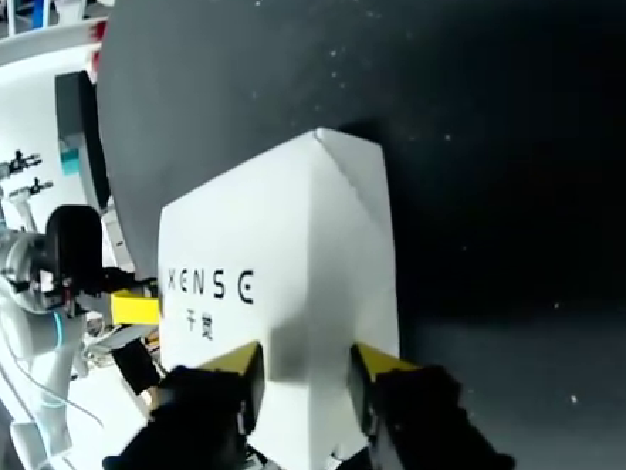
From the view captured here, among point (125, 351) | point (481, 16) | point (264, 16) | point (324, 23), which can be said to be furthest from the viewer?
point (125, 351)

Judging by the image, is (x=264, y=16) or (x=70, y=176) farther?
(x=70, y=176)

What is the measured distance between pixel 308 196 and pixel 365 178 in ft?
0.09

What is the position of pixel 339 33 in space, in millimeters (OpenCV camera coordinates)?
(14, -96, 119)

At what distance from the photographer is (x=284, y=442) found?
111 mm

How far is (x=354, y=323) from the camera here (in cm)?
11.9

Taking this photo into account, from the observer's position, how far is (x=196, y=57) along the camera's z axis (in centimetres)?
20.5

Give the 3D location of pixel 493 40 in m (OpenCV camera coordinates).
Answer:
(0.067, -0.071, 0.077)

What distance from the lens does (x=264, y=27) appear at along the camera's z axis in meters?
0.15

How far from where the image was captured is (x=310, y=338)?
0.352ft

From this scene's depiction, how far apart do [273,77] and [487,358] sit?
0.634 feet

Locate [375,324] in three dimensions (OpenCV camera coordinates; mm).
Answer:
(28, 40, 126)

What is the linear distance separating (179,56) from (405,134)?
0.23 metres

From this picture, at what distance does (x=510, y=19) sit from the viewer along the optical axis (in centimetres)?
6.8

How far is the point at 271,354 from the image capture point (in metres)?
0.12

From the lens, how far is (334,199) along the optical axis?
0.375 feet

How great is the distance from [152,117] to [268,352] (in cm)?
32.7

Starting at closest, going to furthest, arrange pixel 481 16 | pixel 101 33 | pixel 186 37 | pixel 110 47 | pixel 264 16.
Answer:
1. pixel 481 16
2. pixel 264 16
3. pixel 186 37
4. pixel 110 47
5. pixel 101 33

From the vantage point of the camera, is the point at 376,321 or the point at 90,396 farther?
the point at 90,396

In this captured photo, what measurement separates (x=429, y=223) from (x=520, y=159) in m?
0.05

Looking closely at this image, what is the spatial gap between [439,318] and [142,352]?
218.8 cm

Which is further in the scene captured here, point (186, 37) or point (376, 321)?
point (186, 37)

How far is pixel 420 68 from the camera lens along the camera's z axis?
10.2cm
